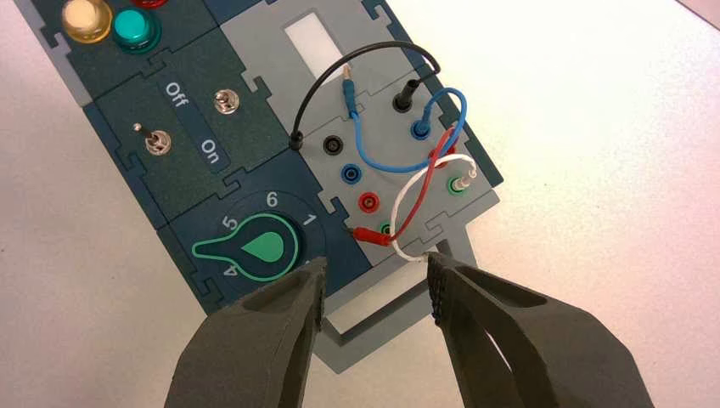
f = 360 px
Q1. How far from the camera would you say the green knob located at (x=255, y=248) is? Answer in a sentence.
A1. Judging by eye, the green knob located at (x=255, y=248) is 0.222 metres from the camera.

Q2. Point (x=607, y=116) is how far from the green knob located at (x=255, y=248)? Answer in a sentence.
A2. The distance separating the green knob located at (x=255, y=248) and point (x=607, y=116) is roughly 0.262 metres.

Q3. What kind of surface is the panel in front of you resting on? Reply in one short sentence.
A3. It is resting on a plain, pale, smooth surface.

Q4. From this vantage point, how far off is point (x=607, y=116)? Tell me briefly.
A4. Looking through the camera, point (x=607, y=116) is about 0.258 metres away.

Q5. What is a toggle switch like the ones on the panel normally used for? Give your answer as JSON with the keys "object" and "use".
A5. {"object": "toggle switch", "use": "turning something on or off"}

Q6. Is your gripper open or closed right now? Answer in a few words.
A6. It is open.

